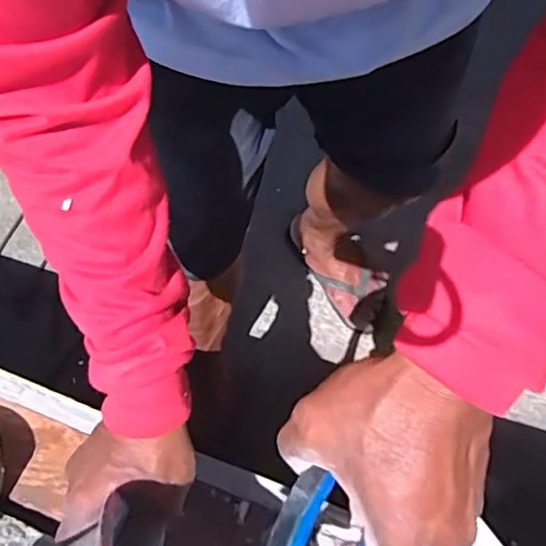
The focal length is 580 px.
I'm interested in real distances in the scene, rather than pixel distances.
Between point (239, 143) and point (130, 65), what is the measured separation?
24.6 centimetres

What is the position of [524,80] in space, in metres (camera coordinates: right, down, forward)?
(0.127, -0.102, 0.316)

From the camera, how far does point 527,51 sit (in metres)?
0.320

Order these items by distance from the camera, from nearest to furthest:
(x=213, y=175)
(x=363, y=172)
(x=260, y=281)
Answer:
(x=213, y=175) → (x=363, y=172) → (x=260, y=281)

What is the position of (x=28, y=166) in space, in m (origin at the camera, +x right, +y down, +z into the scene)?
(-0.136, -0.059, 0.299)

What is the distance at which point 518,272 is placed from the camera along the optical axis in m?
0.290

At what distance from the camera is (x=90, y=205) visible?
31.7 centimetres

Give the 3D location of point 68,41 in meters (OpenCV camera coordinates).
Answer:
(-0.105, -0.119, 0.271)

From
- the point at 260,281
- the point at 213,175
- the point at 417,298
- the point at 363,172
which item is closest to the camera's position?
the point at 417,298

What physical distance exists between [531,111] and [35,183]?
0.855 feet

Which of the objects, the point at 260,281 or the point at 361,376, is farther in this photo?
the point at 260,281

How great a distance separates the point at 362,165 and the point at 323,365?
0.476 m

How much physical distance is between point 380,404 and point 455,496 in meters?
0.048

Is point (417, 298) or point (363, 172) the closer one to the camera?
point (417, 298)

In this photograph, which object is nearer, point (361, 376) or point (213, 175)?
point (361, 376)

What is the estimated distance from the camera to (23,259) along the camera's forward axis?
1.101 metres

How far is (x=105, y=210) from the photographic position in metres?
0.321

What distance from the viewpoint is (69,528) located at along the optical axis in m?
0.378

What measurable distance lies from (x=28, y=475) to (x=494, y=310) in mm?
433

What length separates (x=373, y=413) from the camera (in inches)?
11.92

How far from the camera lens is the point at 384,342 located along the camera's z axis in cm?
106.8

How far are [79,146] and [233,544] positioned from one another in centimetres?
37.3

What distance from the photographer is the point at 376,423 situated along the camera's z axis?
0.990 ft
